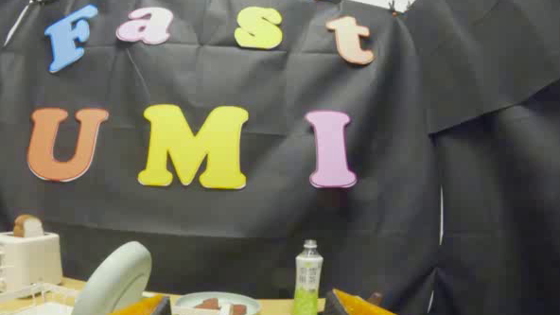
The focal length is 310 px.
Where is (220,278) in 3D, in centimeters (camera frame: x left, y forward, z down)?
(17.9, 86.9, 43.2)

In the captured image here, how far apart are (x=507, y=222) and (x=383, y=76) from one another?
0.765 metres

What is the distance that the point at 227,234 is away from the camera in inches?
35.87

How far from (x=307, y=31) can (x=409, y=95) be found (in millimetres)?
502

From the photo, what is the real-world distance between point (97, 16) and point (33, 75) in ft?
1.296

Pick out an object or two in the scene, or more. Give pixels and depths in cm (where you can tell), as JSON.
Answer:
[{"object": "small dish", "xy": [218, 306]}, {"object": "toaster", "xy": [24, 257], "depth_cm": 46.9}, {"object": "plate", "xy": [112, 285]}]

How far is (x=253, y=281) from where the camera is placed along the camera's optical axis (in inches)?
34.74

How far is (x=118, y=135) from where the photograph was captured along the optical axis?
922 mm

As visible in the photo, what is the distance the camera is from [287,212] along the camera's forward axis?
958 mm

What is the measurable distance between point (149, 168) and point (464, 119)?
41.94 inches

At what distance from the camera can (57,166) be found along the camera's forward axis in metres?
0.843

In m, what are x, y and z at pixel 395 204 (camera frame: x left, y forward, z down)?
(-0.409, 1.004, 0.183)

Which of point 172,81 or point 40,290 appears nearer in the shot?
point 40,290

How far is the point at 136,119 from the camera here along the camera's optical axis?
0.948 meters

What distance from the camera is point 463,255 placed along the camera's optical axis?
0.828m

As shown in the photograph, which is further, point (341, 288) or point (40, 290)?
point (341, 288)

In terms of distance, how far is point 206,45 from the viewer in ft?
3.504

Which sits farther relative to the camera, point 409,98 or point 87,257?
point 409,98
